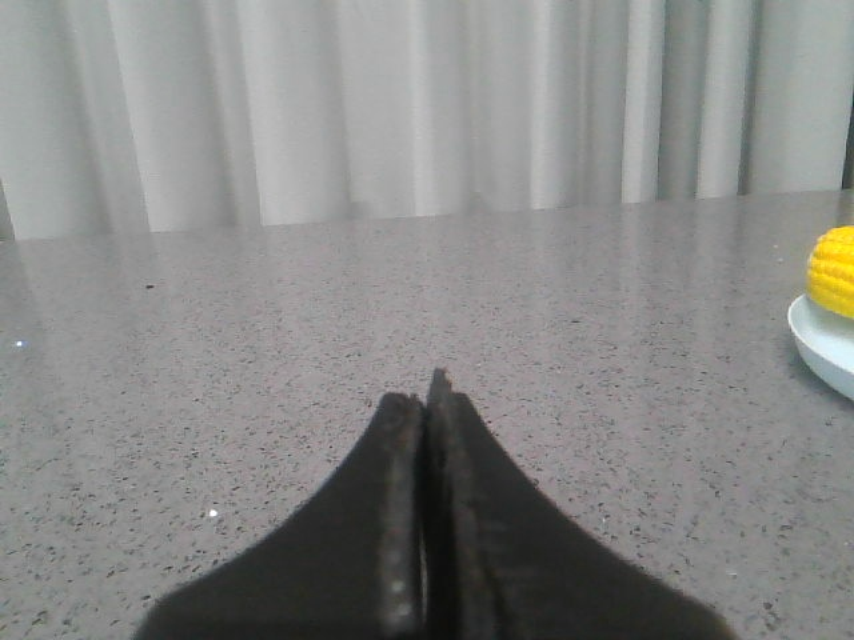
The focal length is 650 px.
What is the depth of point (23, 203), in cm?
73.3
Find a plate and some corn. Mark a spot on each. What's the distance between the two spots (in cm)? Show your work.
Plate: pixel (822, 332), depth ≈ 37.0 cm
Corn: pixel (831, 259), depth ≈ 36.4 cm
Offset across the image ≈ 4.1 cm
Depth offset = 37.0 - 36.4 = 0.6 cm
Straight-line distance = √(offset across the image² + depth offset²) = √(4.1² + 0.6²) = 4.1 cm
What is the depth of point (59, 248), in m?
0.713
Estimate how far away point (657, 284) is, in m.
0.484
